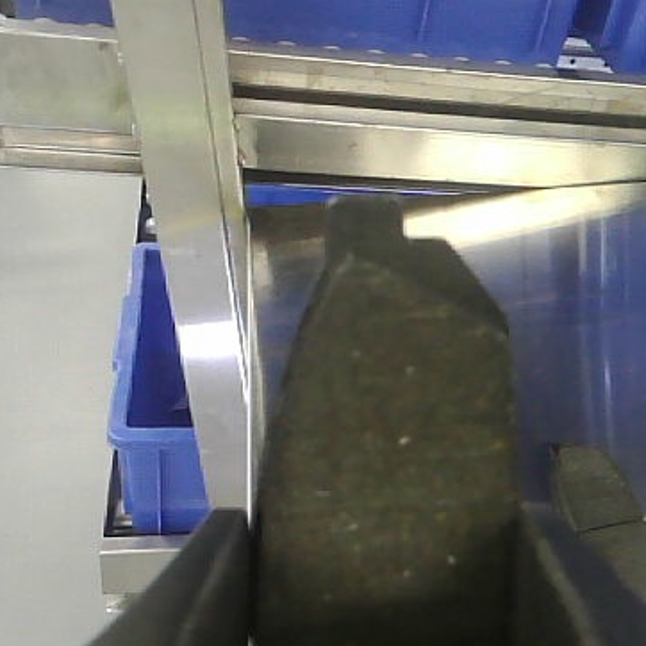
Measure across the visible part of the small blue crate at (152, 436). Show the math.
Physical span: about 26.3 cm
Endpoints: (126, 299), (171, 532)
Span in pixels = sqrt((171 - 126)^2 + (532 - 299)^2) = 237 px
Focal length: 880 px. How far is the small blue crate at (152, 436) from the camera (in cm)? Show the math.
Distance = focal length * physical span / span in pixels = 880 * 26.3 / 237 = 97.7 cm
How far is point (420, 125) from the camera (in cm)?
62.3
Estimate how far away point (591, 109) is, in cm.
67.6
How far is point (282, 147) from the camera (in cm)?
61.1
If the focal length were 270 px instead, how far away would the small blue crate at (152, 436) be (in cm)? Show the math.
Distance = focal length * physical span / span in pixels = 270 * 26.3 / 237 = 30.0 cm
